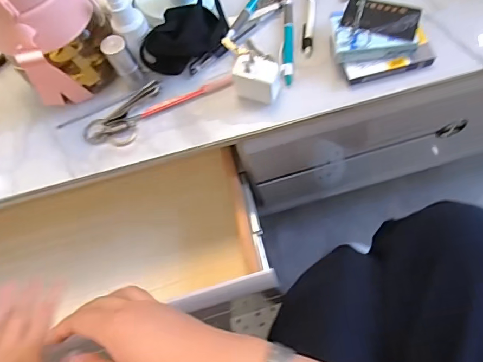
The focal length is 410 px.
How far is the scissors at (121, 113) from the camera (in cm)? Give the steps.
Edge pixels: (84, 139), (161, 87)
Actual size parallel to the image plane ≈ 10.2 cm
Size in pixels = √((161 − 84)² + (139 − 87)²) = 93 px
Distance = focal length × actual size ÷ size in pixels = 410 × 10.2 ÷ 93 = 45.0 cm
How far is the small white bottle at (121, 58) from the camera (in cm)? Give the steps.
Edge pixels: (106, 37), (139, 82)
Actual size parallel to the image plane ≈ 6.1 cm
Size in pixels = √((139 − 106)² + (82 − 37)²) = 56 px
Distance = focal length × actual size ÷ size in pixels = 410 × 6.1 ÷ 56 = 44.7 cm
